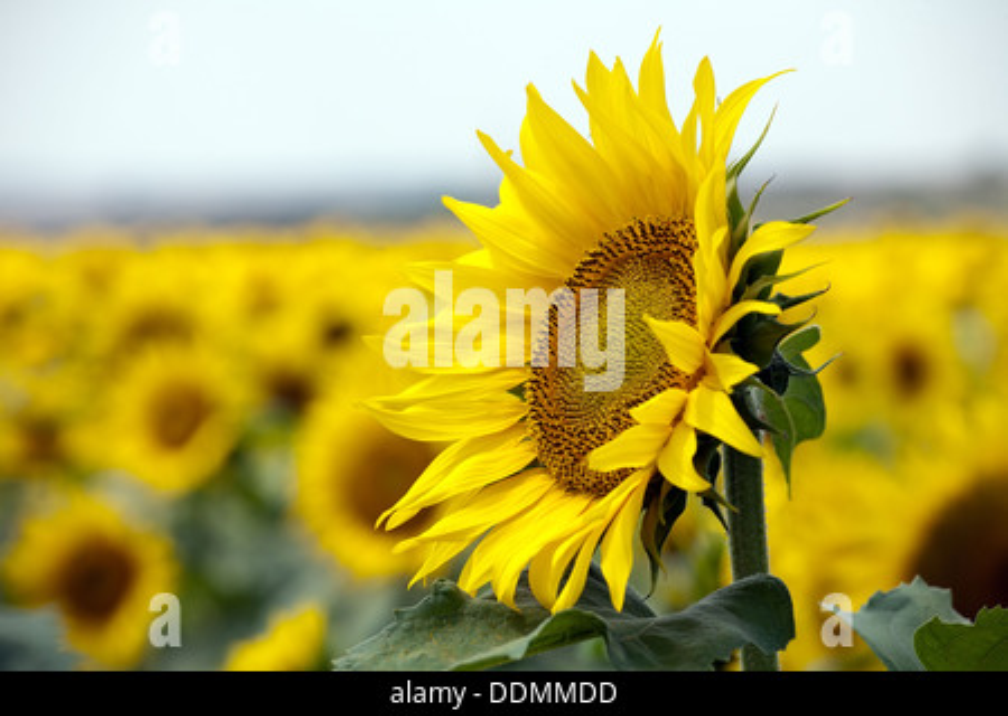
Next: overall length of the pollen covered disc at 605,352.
0.098 metres
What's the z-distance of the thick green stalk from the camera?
0.589 metres
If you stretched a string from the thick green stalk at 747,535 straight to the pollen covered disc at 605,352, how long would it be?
0.083 metres
